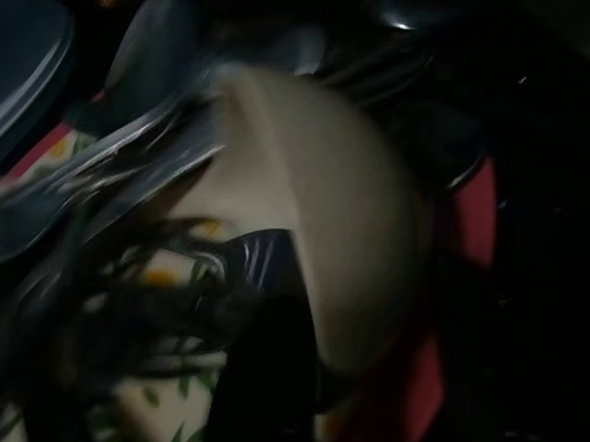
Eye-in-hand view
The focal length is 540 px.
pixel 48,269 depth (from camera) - 6.1 inches
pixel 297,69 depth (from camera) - 6.2 inches
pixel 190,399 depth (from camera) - 5.2 inches
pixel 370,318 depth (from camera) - 3.5 inches
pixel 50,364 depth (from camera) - 6.0 inches
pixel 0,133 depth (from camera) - 11.6 inches
